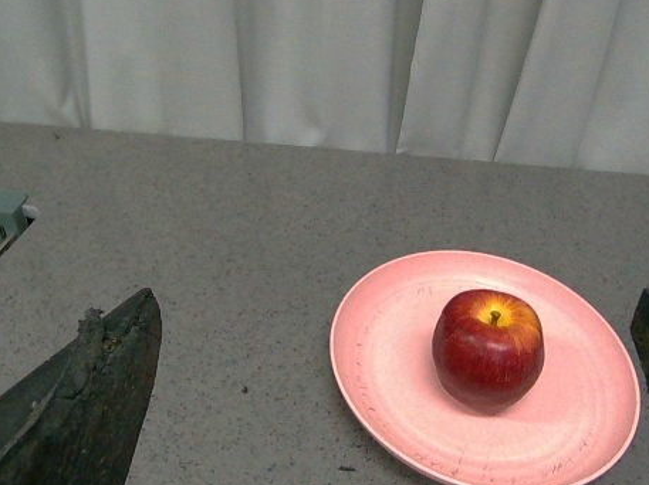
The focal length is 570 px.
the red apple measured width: 0.07 m
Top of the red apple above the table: 0.08 m
